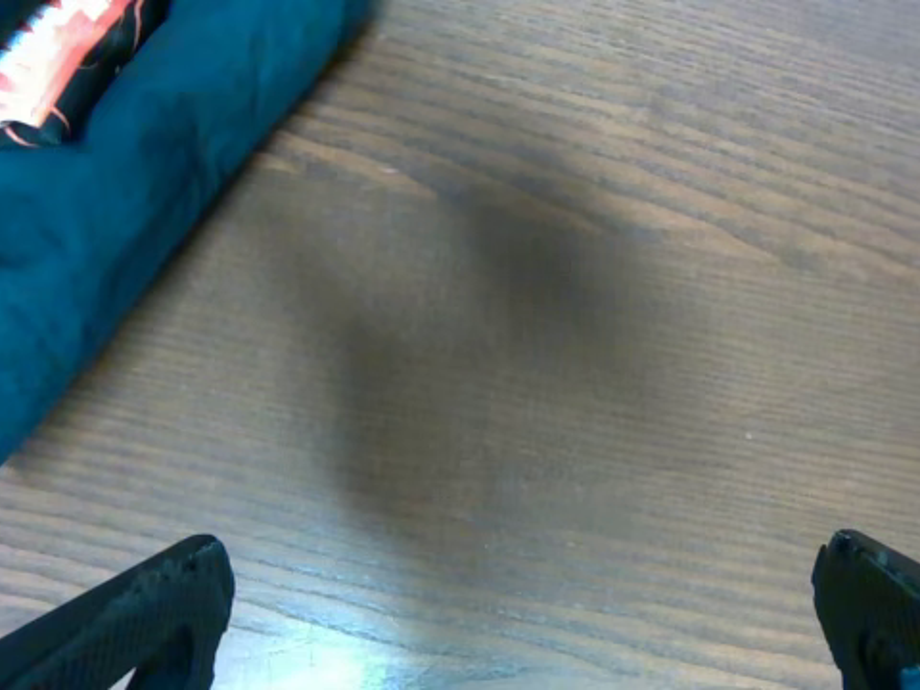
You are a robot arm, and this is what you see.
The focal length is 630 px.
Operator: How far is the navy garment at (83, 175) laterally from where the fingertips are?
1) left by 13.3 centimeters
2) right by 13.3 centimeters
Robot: 1
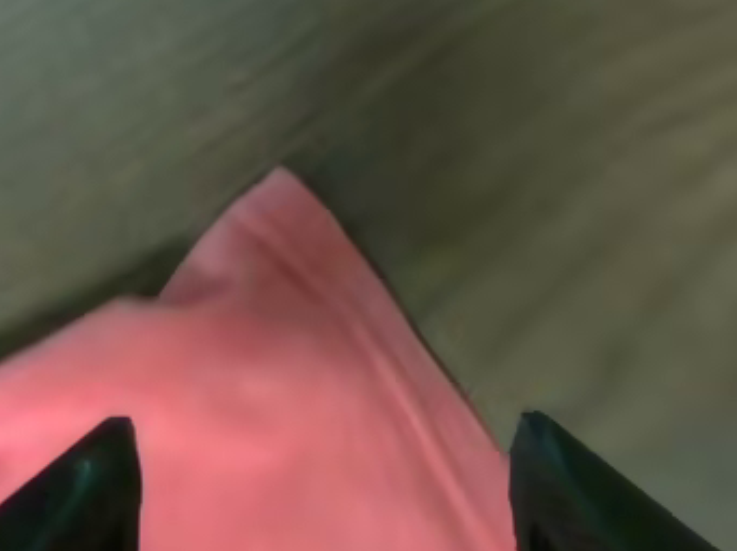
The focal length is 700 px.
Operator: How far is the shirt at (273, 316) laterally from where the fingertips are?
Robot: Left by 1.2 centimeters.
